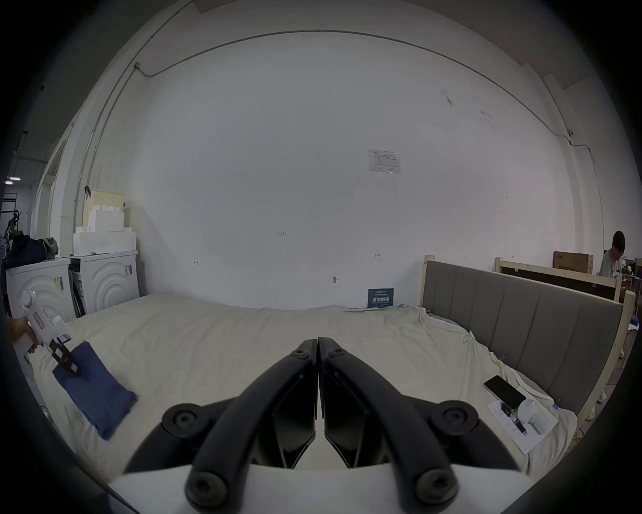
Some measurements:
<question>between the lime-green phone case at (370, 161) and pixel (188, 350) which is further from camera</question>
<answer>I don't see the lime-green phone case anywhere in the frame.</answer>
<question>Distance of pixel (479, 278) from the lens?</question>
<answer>Somewhere near 602 millimetres.</answer>
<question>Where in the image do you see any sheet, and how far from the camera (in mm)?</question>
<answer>(225, 333), 727 millimetres</answer>
